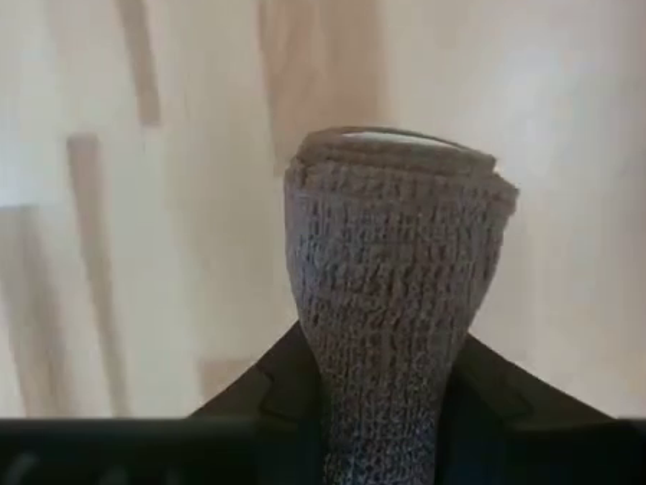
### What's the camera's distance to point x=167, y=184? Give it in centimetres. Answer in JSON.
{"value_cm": 19.4}

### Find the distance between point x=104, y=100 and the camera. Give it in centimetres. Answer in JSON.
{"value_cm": 19.1}

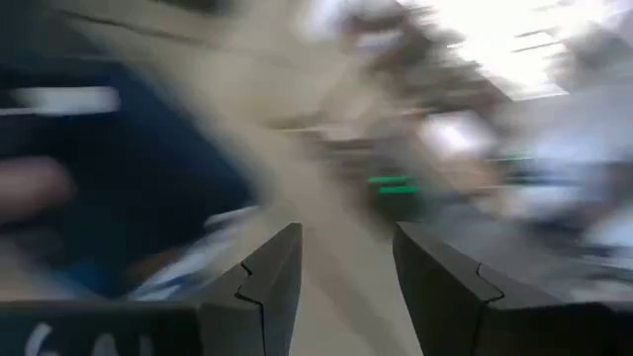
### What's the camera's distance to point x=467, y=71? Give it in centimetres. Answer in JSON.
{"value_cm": 282.9}

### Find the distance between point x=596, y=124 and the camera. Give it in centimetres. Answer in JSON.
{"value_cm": 259.1}

